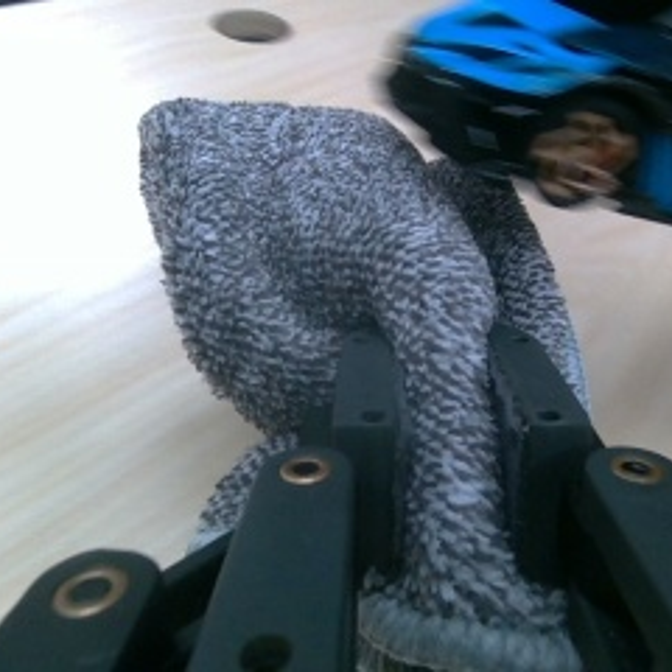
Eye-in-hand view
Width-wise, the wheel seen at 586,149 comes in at 1.9 centimetres.
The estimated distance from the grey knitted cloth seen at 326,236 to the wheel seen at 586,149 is 5.1 centimetres.
